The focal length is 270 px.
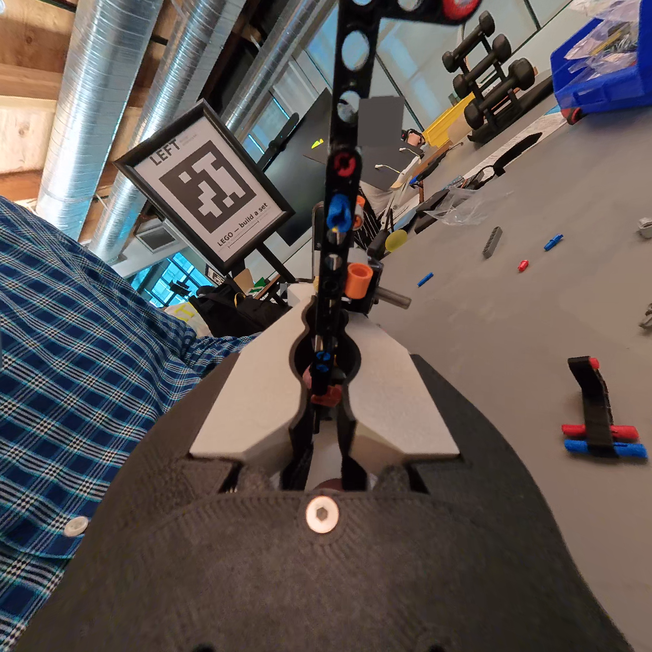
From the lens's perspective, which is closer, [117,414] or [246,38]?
[117,414]

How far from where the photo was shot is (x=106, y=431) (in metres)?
0.21

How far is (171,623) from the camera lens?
0.125 ft

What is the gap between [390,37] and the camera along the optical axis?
3701 mm

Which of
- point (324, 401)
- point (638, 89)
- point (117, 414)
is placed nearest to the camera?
point (324, 401)

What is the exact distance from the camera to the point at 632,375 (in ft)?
0.42

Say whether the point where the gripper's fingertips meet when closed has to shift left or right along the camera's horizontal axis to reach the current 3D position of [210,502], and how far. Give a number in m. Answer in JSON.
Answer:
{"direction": "left", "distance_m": 0.022}

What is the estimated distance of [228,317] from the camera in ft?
5.28

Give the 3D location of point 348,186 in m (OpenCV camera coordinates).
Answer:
(0.006, -0.037, 0.073)

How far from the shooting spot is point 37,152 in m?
2.94

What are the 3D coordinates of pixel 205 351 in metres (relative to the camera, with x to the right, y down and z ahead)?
(-0.174, 0.037, 0.398)

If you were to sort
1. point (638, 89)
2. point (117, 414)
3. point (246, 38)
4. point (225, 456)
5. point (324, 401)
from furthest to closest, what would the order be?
point (246, 38), point (638, 89), point (117, 414), point (324, 401), point (225, 456)

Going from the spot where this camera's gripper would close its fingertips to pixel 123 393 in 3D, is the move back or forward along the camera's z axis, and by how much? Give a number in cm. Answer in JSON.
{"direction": "forward", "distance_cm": 8.9}

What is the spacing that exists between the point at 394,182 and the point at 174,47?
3237 mm

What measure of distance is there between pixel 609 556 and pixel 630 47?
51.4 cm

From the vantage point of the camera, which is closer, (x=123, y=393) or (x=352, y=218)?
(x=352, y=218)

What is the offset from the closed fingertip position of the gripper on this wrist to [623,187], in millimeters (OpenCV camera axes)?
(256, -104, 83)

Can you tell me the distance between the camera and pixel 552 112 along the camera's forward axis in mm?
626

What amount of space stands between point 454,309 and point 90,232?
5475 mm

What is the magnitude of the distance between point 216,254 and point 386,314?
477mm

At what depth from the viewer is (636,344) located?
13.8 cm

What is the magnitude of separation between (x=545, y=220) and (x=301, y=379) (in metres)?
0.33

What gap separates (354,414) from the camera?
0.239ft

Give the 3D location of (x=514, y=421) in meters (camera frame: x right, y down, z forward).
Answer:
(0.104, 0.053, 0.151)

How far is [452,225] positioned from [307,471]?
438 mm

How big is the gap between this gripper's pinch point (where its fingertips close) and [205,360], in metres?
0.28

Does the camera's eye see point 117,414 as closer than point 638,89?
Yes
